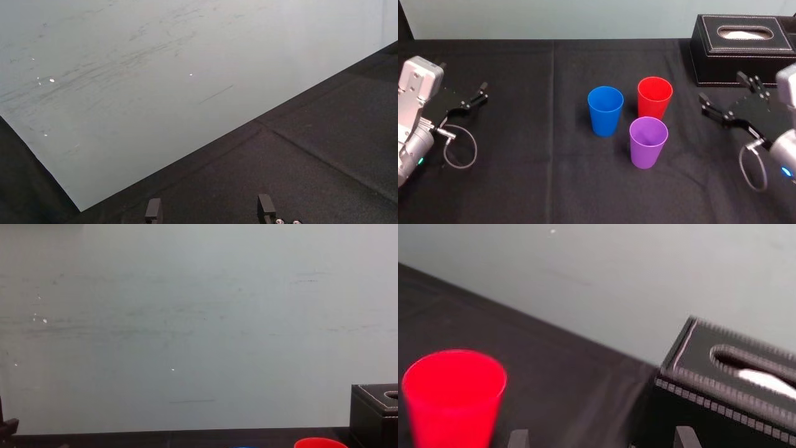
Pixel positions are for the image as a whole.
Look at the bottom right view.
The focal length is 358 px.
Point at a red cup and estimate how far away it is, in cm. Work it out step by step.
Location: (452, 413)
Endpoints: (406, 404), (493, 429)
Span in pixels = √((493 - 406)² + (429 - 404)²) = 91 px
Actual span ≈ 5.7 cm
Distance = focal length · actual span / span in pixels = 358 · 5.7 / 91 = 22.4 cm
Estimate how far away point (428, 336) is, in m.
0.413
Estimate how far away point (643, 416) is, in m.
0.290
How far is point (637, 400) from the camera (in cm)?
38.7
